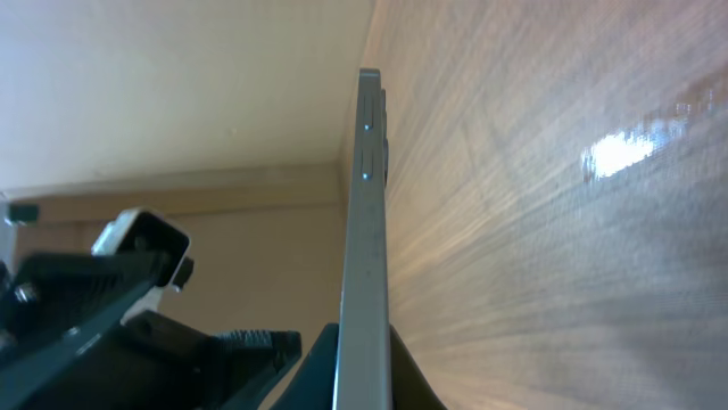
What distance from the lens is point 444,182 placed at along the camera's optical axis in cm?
37.5

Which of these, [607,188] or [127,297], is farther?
[607,188]

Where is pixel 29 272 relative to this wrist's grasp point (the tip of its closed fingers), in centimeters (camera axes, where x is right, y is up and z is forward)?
(-13.7, 0.6, 5.7)

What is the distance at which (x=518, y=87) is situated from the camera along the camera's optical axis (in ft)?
0.83

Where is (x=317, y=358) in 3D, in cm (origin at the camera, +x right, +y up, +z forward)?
(-0.8, -3.0, 7.2)

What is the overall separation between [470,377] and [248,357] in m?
0.23

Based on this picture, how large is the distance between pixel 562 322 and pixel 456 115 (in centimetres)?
19.3

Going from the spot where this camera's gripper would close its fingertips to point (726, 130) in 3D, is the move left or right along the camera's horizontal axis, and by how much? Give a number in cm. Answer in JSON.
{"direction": "right", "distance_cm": 13.9}

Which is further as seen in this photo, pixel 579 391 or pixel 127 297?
pixel 579 391

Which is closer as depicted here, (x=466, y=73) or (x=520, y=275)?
(x=520, y=275)

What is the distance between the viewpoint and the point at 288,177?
945 millimetres

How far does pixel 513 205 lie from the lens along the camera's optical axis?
10.56 inches

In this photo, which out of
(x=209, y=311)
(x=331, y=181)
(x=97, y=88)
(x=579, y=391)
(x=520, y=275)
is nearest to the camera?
(x=579, y=391)

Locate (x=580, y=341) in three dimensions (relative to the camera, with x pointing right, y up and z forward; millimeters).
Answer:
(131, -81, 217)

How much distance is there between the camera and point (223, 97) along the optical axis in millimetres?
669

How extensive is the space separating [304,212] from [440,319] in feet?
1.88

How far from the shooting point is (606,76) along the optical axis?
186 millimetres

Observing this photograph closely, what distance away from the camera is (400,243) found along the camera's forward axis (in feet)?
1.72

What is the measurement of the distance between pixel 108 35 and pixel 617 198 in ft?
2.05

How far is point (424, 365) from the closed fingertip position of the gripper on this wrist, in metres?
0.42

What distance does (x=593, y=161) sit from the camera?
0.20m

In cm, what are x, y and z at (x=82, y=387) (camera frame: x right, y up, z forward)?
(-13.0, -8.6, 17.1)

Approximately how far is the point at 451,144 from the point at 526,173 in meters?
0.11

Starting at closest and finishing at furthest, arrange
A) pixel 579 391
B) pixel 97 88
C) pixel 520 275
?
1. pixel 579 391
2. pixel 520 275
3. pixel 97 88

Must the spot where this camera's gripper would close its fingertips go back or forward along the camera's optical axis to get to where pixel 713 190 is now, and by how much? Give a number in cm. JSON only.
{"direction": "forward", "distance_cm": 5.0}

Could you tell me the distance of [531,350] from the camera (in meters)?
0.26

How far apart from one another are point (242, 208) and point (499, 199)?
2.423 feet
